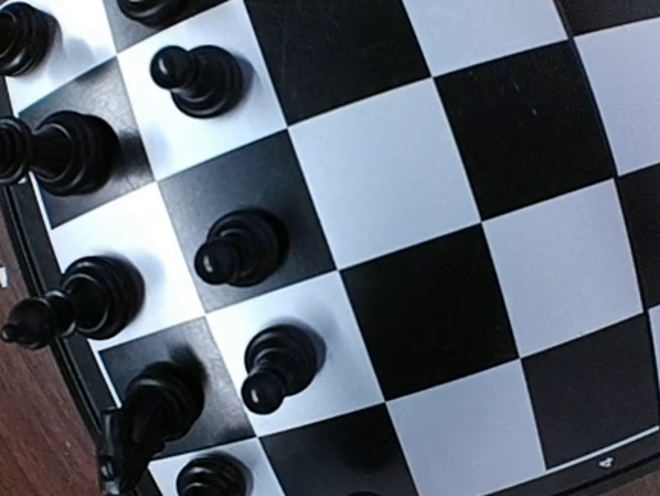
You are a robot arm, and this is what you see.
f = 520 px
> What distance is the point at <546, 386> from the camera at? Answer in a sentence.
Its depth is about 4.2 inches.
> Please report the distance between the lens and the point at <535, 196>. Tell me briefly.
Maybe 4.0 inches.
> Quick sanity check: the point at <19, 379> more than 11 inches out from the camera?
no
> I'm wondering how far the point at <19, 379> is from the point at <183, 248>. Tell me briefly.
roughly 3.3 inches
